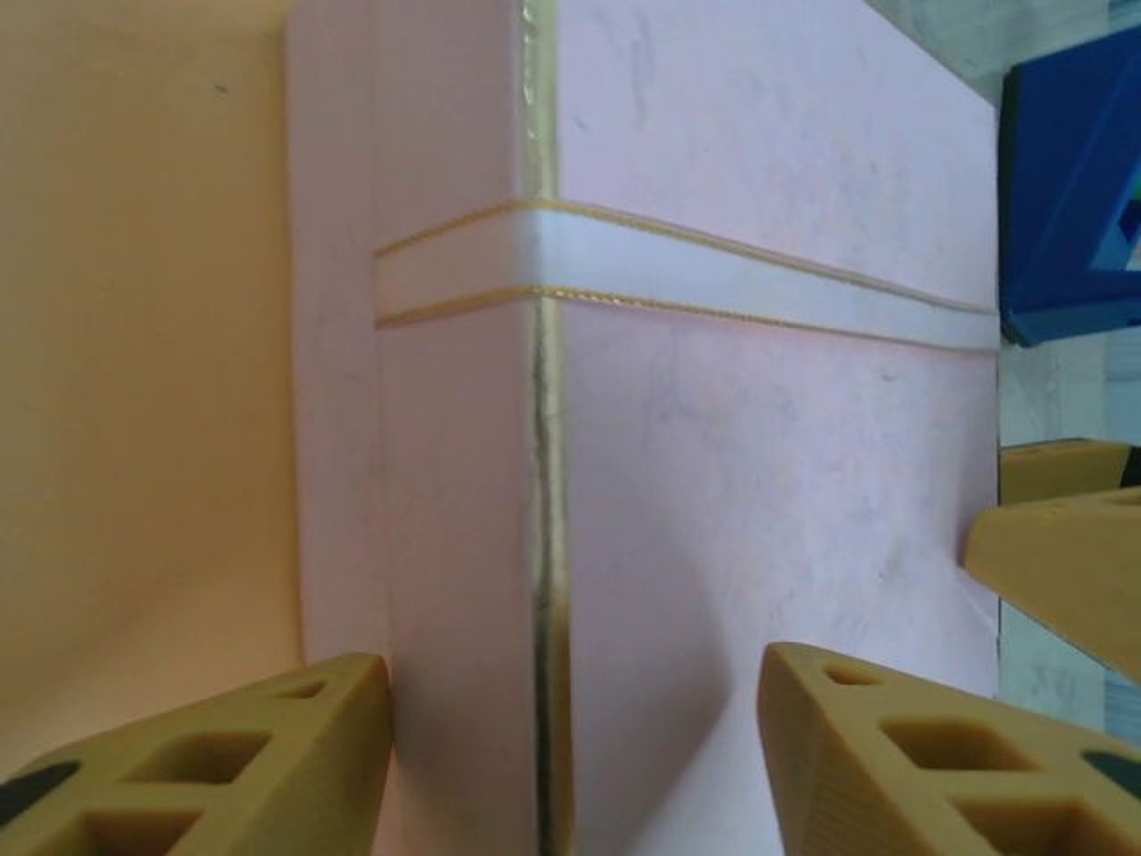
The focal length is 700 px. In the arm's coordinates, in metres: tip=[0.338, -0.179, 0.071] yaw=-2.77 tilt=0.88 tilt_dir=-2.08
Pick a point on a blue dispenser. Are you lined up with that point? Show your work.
Blue dispenser: pixel (1070, 197)
Going straight down, the gripper lands at: (569, 677)
Offset right in the picture: about 0.359 m
Offset up in the picture: about 0.167 m
Picture right, in the arm's axes = (cos(yaw), sin(yaw)) = (cos(-2.77), sin(-2.77)) = (-0.932, -0.363)
Picture up, in the arm's axes = (-sin(yaw), cos(yaw)) = (0.363, -0.932)
Move = offset right * picture right + offset up * picture up = 0.359 * (-0.932, -0.363) + 0.167 * (0.363, -0.932) = (-0.274, -0.286) m
Goal = tip + move = (0.338, -0.179) + (-0.274, -0.286) = (0.064, -0.465) m
Distance to move = sqrt((-0.274)^2 + (-0.286)^2) = 0.396 m
Lined up (within 0.02 m)? 0.396 >= 0.02, so no
